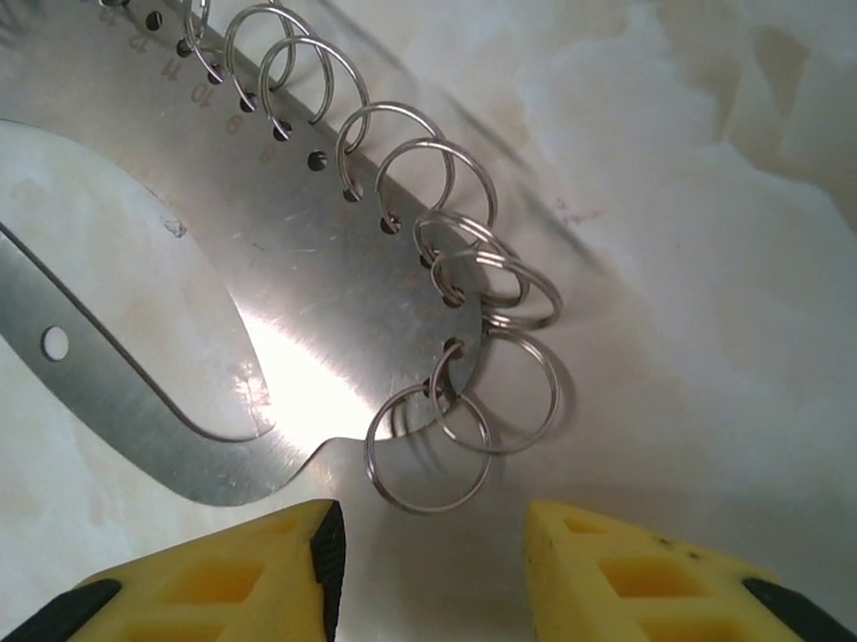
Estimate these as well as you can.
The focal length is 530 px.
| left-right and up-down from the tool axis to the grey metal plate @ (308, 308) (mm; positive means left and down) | [+25, -29] |
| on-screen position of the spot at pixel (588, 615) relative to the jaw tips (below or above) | below |
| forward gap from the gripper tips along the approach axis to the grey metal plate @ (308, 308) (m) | 0.029 |
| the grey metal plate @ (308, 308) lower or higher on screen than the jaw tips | higher |
